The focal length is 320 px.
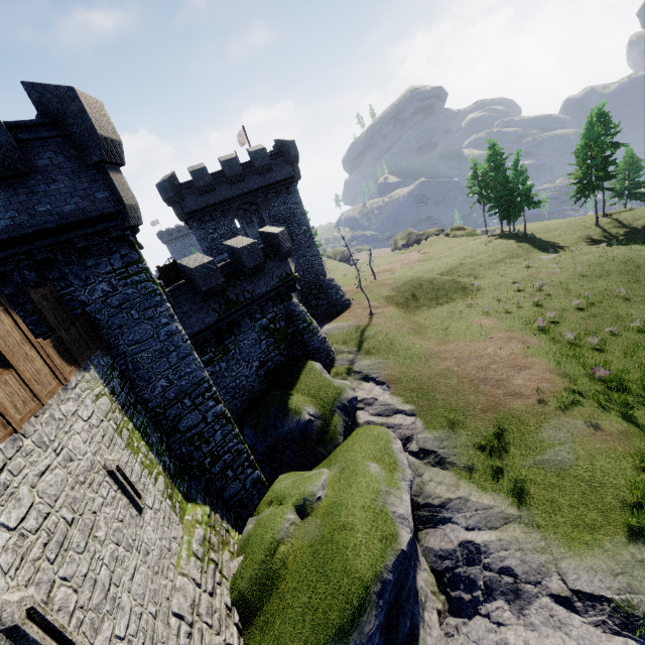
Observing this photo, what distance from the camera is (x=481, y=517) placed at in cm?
1177

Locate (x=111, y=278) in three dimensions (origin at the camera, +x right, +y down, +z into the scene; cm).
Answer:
(-665, -138, 1016)

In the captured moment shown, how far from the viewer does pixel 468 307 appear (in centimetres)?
2698

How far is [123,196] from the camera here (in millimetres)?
9906

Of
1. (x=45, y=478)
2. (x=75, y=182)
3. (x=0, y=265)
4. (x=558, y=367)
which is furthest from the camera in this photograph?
(x=558, y=367)

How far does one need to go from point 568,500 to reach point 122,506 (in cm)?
1327

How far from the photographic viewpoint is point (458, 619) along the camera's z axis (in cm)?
1019

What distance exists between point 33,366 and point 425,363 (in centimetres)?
1828

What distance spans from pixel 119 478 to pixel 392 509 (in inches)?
325

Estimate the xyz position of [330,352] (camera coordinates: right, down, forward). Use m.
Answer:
(0.54, 2.12, 22.98)

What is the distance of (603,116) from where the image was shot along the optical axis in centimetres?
3947

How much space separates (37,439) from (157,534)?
4.18 m

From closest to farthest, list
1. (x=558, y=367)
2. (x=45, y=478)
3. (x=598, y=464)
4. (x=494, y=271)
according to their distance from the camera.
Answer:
(x=45, y=478)
(x=598, y=464)
(x=558, y=367)
(x=494, y=271)

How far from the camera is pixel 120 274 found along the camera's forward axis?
33.9ft

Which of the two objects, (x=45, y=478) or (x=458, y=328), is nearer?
(x=45, y=478)

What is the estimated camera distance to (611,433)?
1207 cm

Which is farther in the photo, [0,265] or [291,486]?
[291,486]

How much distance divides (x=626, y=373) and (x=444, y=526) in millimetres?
11995

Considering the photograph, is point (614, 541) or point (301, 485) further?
point (301, 485)

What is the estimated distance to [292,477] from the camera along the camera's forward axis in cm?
1498

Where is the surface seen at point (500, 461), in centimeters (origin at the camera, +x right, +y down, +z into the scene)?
(726, 565, 1316)

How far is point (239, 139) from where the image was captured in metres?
36.6

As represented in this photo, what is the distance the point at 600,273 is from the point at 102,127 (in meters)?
34.4
